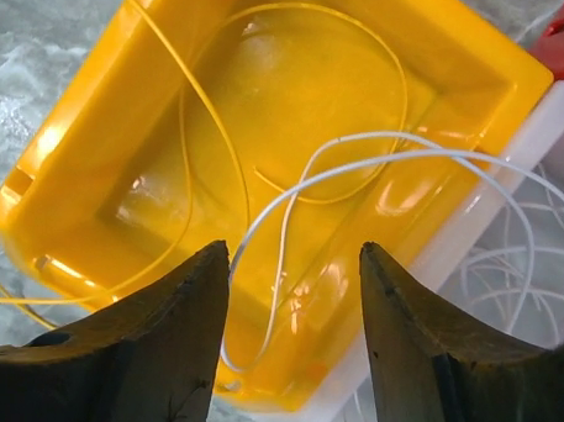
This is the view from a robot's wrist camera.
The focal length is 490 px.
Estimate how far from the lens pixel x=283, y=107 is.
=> ~22.1 cm
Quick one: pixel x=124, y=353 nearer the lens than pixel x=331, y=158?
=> yep
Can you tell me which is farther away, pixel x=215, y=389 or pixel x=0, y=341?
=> pixel x=0, y=341
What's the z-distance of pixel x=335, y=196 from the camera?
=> ~22.9 cm
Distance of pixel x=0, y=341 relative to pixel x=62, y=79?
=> ~13.5 cm
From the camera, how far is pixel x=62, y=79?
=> ~22.4 cm
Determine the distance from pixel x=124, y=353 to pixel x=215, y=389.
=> ~14.8 cm
